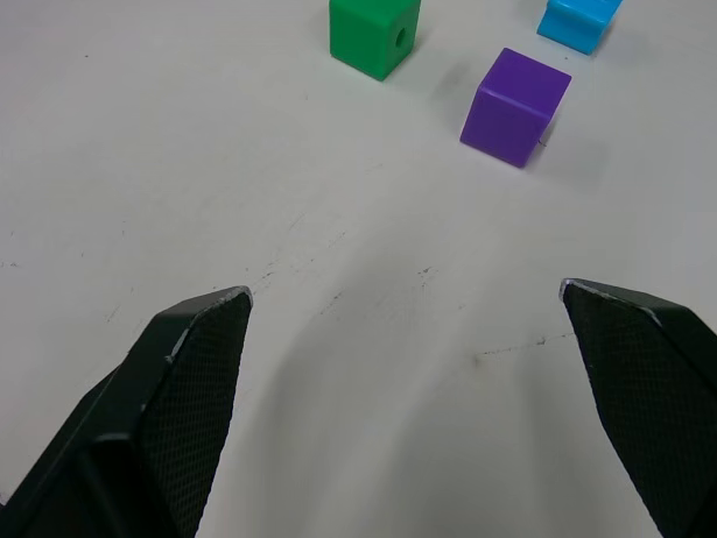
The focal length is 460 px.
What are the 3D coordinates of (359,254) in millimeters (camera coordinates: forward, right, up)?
(157, 0, 5)

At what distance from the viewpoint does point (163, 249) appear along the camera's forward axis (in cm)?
15.3

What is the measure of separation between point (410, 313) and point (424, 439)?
3.9cm

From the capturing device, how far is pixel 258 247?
6.12 inches

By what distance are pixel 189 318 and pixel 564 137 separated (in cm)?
17.8

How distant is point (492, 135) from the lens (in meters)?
0.175

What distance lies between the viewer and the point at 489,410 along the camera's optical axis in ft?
0.440

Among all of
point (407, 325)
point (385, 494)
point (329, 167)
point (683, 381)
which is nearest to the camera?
point (683, 381)

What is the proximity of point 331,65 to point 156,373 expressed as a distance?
17.7 centimetres

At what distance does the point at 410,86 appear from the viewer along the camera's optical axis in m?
0.201

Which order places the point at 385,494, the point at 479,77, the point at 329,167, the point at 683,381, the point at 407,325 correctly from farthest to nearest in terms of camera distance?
the point at 479,77 > the point at 329,167 > the point at 407,325 > the point at 385,494 > the point at 683,381

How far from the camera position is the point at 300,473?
0.123 m

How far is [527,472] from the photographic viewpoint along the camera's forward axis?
4.85 inches

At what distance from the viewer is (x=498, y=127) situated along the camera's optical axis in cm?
17.1

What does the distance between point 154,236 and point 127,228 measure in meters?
0.010

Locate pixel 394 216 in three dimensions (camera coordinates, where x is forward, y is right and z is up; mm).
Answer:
(166, 13, 19)

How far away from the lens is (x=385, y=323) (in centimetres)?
14.6

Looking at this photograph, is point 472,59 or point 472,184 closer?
point 472,184

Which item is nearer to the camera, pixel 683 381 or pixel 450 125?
pixel 683 381

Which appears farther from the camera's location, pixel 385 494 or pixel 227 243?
pixel 227 243

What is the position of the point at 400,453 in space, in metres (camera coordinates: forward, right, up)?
(0.128, 0.012, -0.052)

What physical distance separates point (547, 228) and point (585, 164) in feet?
0.133

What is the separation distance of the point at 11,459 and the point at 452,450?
0.118 m
